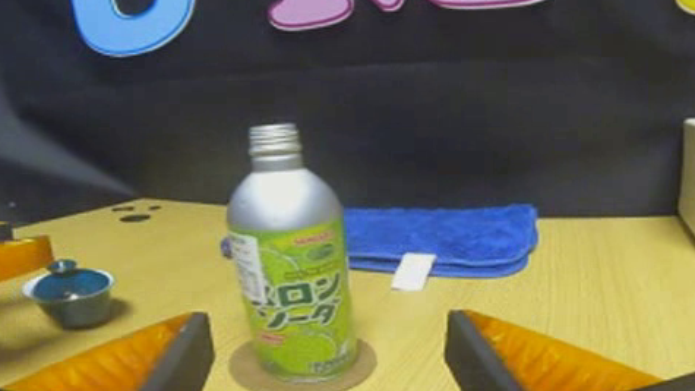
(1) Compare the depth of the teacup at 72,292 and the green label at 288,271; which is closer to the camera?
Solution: The green label
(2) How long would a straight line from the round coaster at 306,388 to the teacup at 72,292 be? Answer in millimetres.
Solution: 218 millimetres
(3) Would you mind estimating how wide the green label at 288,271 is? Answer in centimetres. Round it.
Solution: 6 centimetres
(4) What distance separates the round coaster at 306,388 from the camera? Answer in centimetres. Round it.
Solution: 24 centimetres
